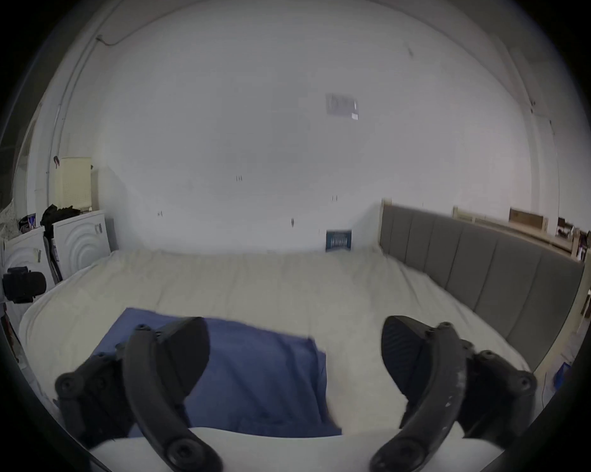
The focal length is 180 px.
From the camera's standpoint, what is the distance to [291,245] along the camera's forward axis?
119.9cm

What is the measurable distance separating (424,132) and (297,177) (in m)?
1.124

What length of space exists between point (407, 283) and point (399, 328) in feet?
2.263

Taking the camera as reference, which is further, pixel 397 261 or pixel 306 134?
pixel 306 134

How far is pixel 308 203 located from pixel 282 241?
302 millimetres

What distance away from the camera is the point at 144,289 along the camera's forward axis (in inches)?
22.57

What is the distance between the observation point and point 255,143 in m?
1.031

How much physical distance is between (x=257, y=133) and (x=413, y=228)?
1.054m

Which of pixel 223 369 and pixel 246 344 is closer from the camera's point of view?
pixel 223 369

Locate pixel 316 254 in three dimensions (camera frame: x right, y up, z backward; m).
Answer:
(0.124, -0.110, -1.062)

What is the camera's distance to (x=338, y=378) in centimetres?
30.2

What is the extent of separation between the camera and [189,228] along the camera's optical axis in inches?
44.52

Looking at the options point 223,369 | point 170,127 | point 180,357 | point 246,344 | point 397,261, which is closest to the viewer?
point 180,357

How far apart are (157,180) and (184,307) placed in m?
1.047

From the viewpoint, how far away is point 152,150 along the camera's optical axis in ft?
3.177

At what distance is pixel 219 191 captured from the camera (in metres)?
1.088

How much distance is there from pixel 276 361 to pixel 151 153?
151.4 cm

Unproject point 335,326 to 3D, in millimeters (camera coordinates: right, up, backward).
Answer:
(113, -260, -465)

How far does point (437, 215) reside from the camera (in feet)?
1.959

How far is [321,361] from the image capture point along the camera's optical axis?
333 millimetres

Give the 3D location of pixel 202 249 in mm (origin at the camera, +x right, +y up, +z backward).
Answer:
(-658, -98, -1168)

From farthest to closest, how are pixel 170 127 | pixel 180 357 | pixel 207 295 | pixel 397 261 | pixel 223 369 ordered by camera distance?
pixel 170 127
pixel 397 261
pixel 207 295
pixel 223 369
pixel 180 357

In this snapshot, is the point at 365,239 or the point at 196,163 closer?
the point at 196,163
